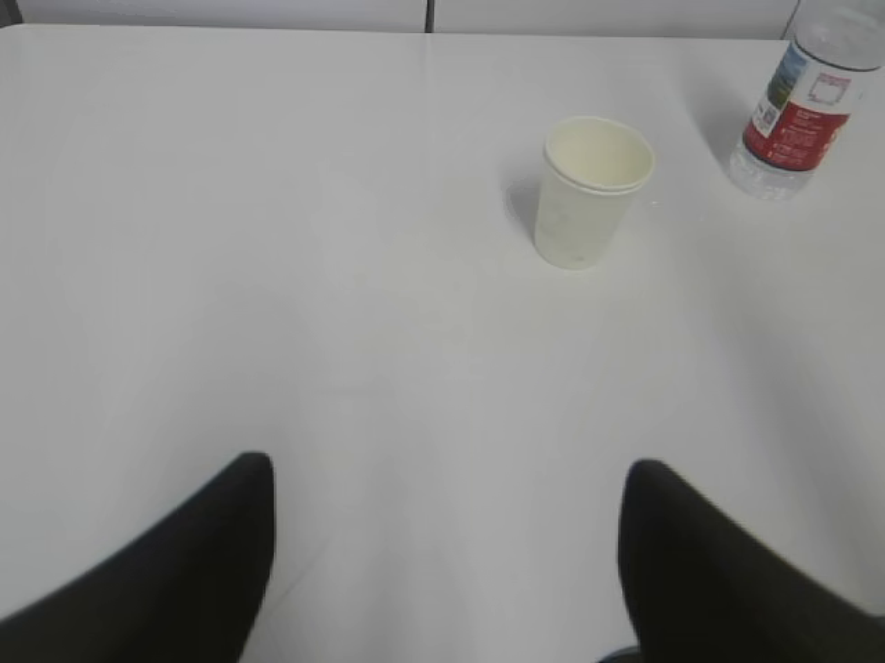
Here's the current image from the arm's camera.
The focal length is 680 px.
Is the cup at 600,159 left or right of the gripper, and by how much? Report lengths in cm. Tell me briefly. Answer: Best guess: 10cm to the right.
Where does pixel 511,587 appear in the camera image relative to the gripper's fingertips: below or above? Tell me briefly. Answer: In the camera image, pixel 511,587 is below the gripper's fingertips.
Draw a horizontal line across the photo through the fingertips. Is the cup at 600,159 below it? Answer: No.
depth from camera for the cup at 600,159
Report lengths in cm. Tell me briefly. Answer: Somewhere near 46cm.
